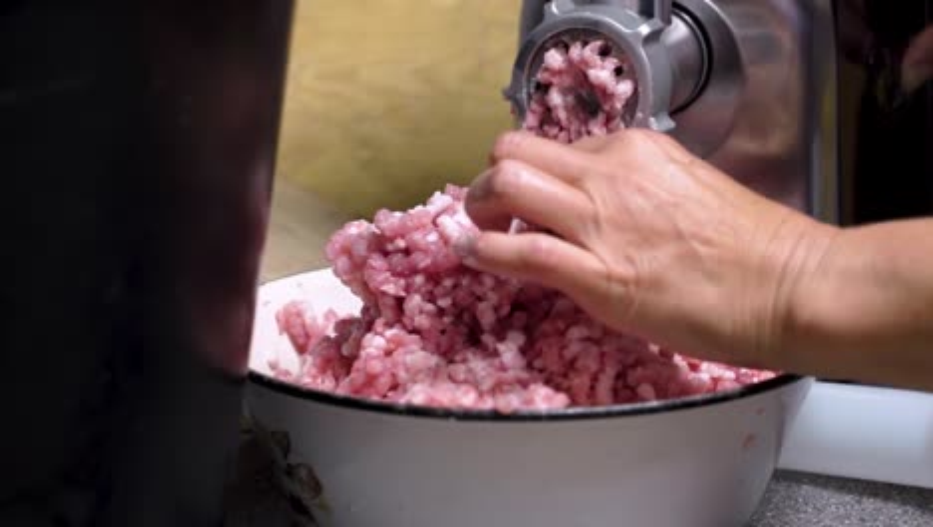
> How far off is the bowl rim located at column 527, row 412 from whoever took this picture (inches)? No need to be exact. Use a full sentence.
Relative to the camera, the bowl rim located at column 527, row 412 sits at a depth of 34 in.
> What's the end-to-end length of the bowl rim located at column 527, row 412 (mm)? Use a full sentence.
From one end to the other, the bowl rim located at column 527, row 412 is roughly 245 mm.
